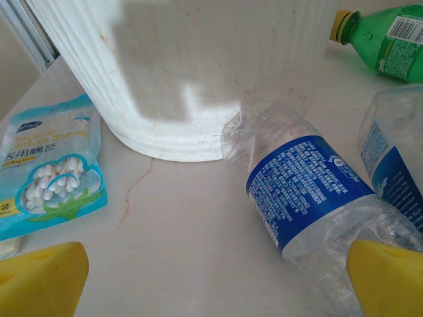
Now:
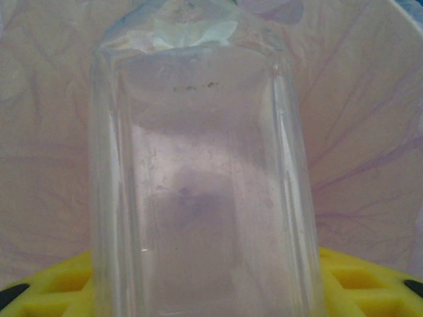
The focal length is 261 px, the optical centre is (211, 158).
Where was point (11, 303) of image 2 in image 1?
on the gripper
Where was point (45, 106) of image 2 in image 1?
out of view
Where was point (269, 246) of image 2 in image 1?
moved
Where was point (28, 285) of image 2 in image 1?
on the gripper
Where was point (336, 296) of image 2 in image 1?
on the gripper
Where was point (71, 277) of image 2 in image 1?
on the gripper
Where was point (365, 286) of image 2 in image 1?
on the gripper
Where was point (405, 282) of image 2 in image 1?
on the gripper
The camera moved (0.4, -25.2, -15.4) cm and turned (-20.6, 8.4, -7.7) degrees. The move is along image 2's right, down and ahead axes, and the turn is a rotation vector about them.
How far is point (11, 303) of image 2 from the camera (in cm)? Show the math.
Same point in image 1: it moves with the camera, so can't triangulate
Estimated depth: about 5.7 cm
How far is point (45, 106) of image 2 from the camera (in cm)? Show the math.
Same point in image 1: out of view, so can't triangulate
Estimated depth: about 19.6 cm
